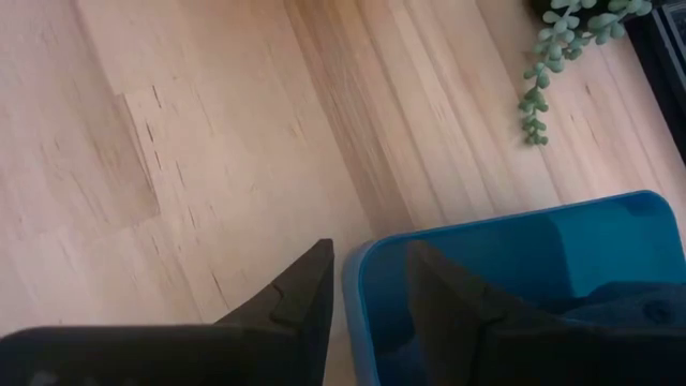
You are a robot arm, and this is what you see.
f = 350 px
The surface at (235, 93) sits 8.3 in from the camera.
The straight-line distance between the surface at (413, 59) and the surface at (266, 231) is 6.1 in.
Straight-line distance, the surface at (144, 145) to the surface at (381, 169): 5.6 in.
